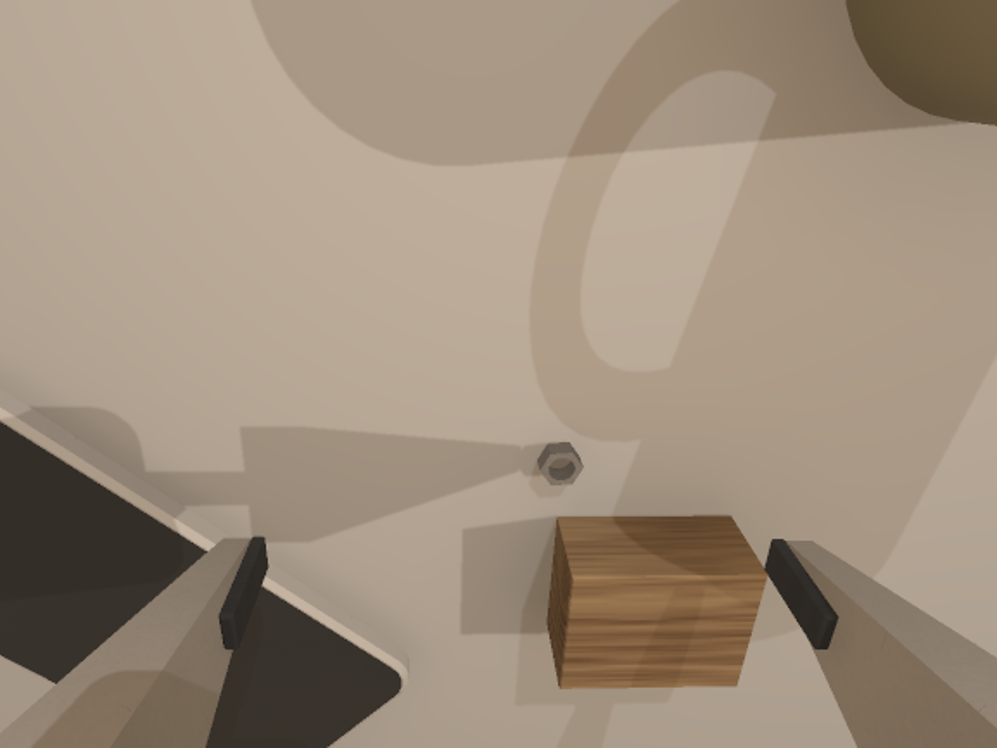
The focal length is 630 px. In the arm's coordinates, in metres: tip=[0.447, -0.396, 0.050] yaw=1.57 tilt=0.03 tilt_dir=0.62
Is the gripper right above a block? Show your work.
Block: at (652, 602)
Going straight down, the gripper lands at: (500, 433)
Gap right in the picture ≈ 0.037 m
Gap up in the picture ≈ -0.035 m
Picture right, in the arm's axes = (cos(yaw), sin(yaw)) = (cos(1.57), sin(1.57)) = (0.001, 1.000)
Picture up, in the arm's axes = (-sin(yaw), cos(yaw)) = (-1.000, 0.001)
Move = gap right × picture right + gap up × picture up = 0.037 × (0.001, 1.000) + (-0.035) × (-1.000, 0.001) = (0.035, 0.037) m
Goal = tip + move = (0.447, -0.396) + (0.035, 0.037) = (0.482, -0.359) m
Length of the move = √(0.035² + 0.037²) = 0.051 m
Lined up (within 0.02 m)? 0.051 ≥ 0.02, so no
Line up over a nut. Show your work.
Nut: at (564, 472)
Going straight down, the gripper lands at: (500, 433)
Gap right in the picture ≈ 0.017 m
Gap up in the picture ≈ -0.011 m
Picture right, in the arm's axes = (cos(yaw), sin(yaw)) = (cos(1.57), sin(1.57)) = (0.001, 1.000)
Picture up, in the arm's axes = (-sin(yaw), cos(yaw)) = (-1.000, 0.001)
Move = gap right × picture right + gap up × picture up = 0.017 × (0.001, 1.000) + (-0.011) × (-1.000, 0.001) = (0.011, 0.017) m
Goal = tip + move = (0.447, -0.396) + (0.011, 0.017) = (0.458, -0.379) m
Length of the move = √(0.011² + 0.017²) = 0.02025 m
Lined up before the move (within 0.02 m)? 0.02025 ≥ 0.02, so no
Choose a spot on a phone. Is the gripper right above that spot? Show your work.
Phone: at (94, 555)
Going straight down, the gripper lands at: (500, 433)
Gap right in the picture ≈ -0.104 m
Gap up in the picture ≈ -0.031 m
Picture right, in the arm's axes = (cos(yaw), sin(yaw)) = (cos(1.57), sin(1.57)) = (0.001, 1.000)
Picture up, in the arm's axes = (-sin(yaw), cos(yaw)) = (-1.000, 0.001)
Move = gap right × picture right + gap up × picture up = -0.104 × (0.001, 1.000) + (-0.031) × (-1.000, 0.001) = (0.031, -0.104) m
Goal = tip + move = (0.447, -0.396) + (0.031, -0.104) = (0.478, -0.500) m
Length of the move = √(0.031² + (-0.104)²) = 0.109 m
Lined up (within 0.02 m)? 0.109 ≥ 0.02, so no
